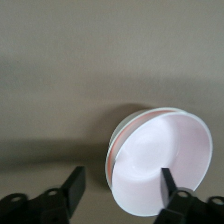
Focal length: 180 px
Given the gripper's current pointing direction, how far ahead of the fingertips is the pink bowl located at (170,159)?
~2.4 inches

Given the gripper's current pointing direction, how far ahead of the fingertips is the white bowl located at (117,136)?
~0.6 inches

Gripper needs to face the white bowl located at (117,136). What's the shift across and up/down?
left 0.2 inches and up 1.6 inches

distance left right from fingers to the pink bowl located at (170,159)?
right 2.2 inches

